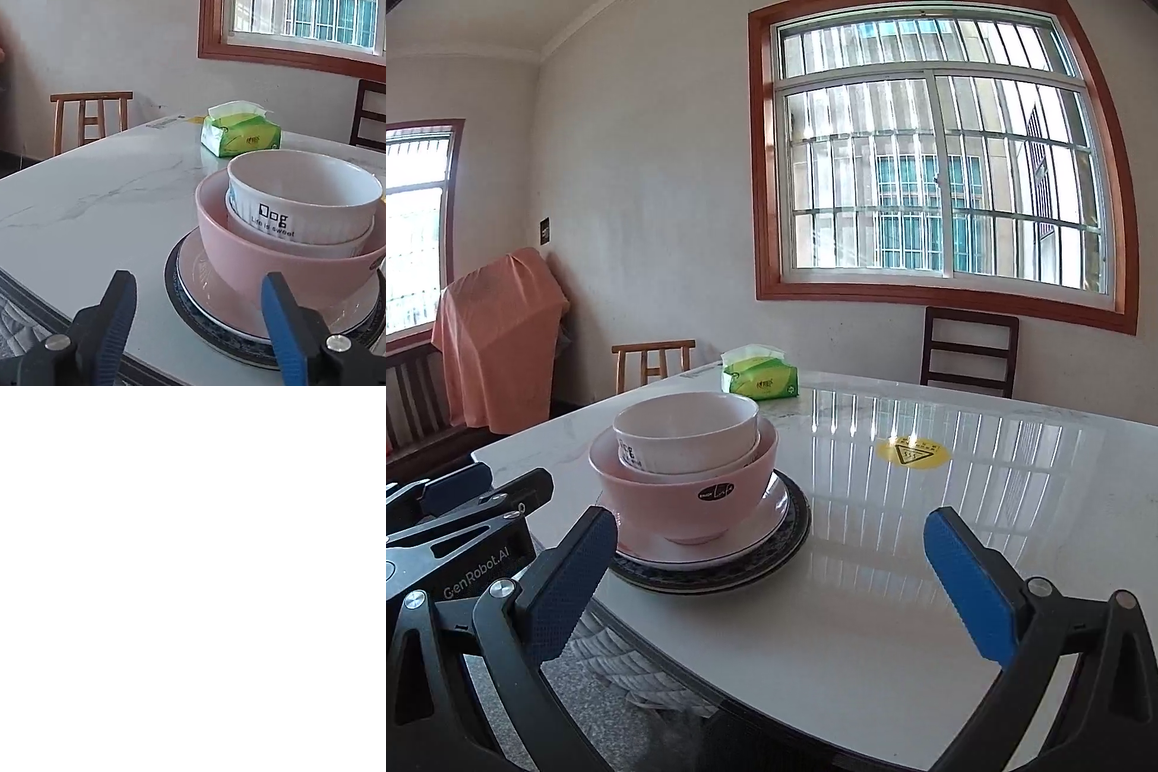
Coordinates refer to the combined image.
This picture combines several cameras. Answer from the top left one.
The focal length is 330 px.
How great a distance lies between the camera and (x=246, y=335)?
200 mm

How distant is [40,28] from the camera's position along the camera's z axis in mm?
1745

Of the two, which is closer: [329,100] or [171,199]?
[171,199]

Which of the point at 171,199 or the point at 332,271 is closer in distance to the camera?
the point at 332,271

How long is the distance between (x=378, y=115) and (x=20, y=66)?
2.131 m

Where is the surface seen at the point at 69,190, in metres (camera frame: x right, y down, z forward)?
(-0.186, -0.004, 0.478)

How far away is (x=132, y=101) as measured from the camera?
165.1cm

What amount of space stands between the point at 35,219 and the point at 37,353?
371 mm

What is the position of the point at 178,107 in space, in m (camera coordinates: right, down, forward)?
(-0.068, -0.408, 1.552)

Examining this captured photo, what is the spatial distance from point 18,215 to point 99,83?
1465mm

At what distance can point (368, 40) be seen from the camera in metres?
1.217

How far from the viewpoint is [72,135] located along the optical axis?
68.39 inches

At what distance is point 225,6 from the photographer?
138.0 cm

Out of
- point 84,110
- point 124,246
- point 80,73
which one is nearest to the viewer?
point 124,246

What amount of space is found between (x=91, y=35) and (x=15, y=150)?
1.138 metres

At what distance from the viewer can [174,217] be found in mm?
418

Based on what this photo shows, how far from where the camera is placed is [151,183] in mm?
510
